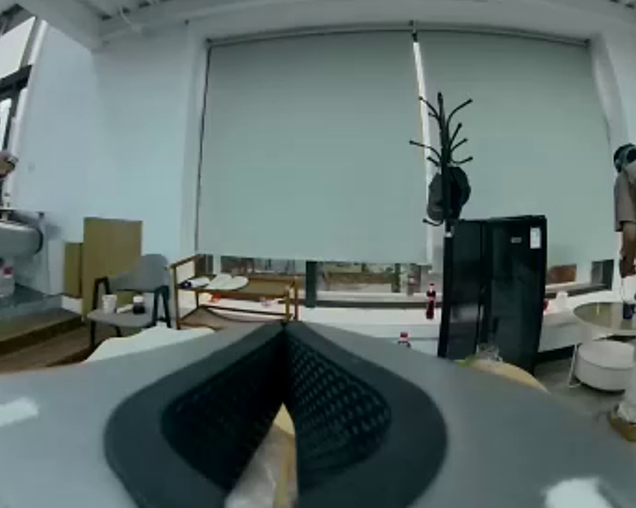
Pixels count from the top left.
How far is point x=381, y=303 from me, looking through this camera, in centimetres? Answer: 204.7
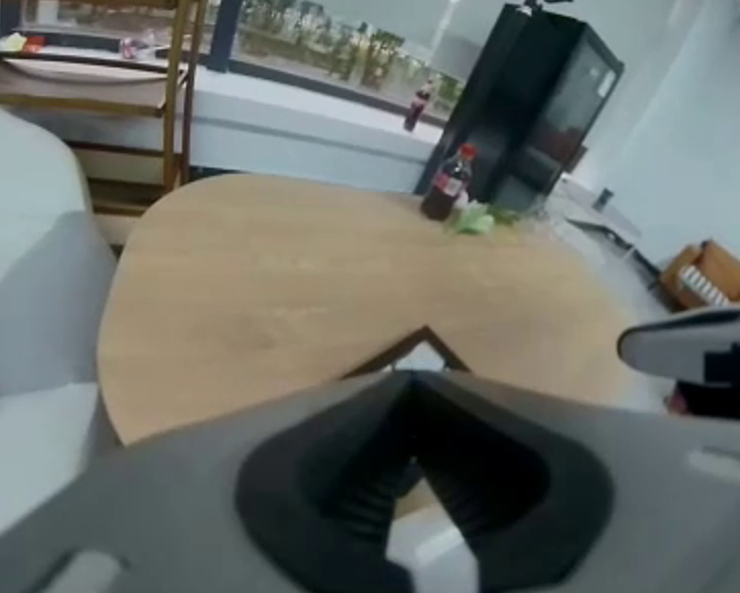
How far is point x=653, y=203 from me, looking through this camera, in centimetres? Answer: 224.4
